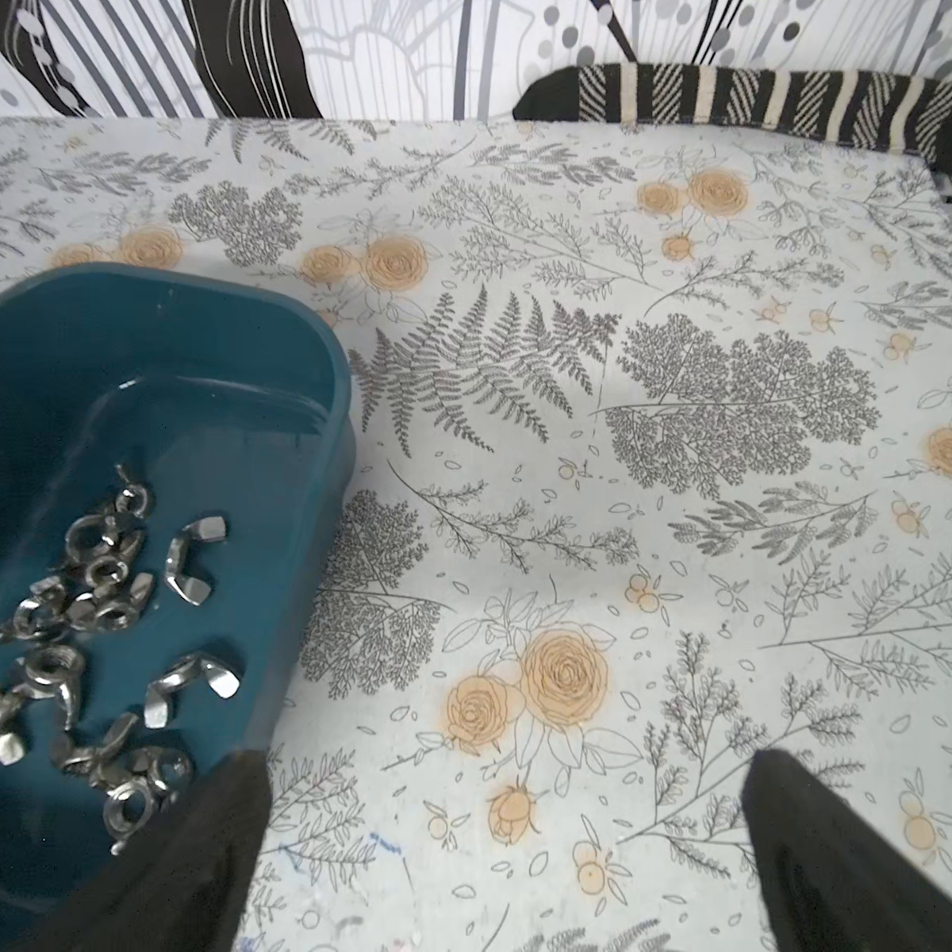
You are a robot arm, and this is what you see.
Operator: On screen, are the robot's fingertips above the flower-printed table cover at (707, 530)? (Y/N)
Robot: N
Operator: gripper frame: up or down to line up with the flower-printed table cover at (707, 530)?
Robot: down
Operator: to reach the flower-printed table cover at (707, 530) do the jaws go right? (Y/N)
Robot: Y
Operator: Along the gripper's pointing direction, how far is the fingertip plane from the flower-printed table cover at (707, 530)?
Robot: around 16.5 cm
